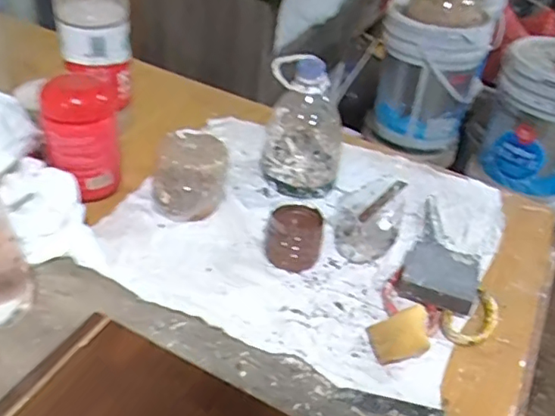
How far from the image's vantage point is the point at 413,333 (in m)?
0.540

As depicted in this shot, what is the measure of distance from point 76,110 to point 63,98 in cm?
1.8

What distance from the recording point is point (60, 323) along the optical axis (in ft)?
1.768

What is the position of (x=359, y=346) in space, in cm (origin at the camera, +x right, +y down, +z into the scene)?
(8.1, 13.7, 56.6)

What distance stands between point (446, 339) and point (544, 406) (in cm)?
107.4

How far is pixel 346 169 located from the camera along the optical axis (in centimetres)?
84.0

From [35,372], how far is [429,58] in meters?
1.762

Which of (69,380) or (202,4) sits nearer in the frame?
(69,380)

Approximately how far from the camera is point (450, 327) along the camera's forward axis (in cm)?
58.2

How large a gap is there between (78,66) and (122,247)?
28.6 cm

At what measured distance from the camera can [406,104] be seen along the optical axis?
6.112ft

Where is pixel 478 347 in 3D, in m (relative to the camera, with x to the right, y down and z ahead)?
(0.201, 0.139, 0.571)

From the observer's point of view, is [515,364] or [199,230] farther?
[199,230]

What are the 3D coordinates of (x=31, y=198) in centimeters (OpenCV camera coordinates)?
(-26.9, -1.0, 62.7)

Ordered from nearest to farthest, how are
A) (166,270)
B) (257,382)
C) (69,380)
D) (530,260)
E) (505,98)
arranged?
(69,380) < (257,382) < (166,270) < (530,260) < (505,98)

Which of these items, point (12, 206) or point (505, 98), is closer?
point (12, 206)

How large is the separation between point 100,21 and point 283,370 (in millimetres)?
500

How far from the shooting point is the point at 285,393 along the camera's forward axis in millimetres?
510

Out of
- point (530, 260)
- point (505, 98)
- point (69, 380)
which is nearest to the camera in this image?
point (69, 380)

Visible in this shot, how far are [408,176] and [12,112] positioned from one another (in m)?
0.518

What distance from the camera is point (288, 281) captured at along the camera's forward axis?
62.6 cm

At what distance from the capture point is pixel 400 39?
2089 millimetres

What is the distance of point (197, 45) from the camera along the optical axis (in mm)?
1590
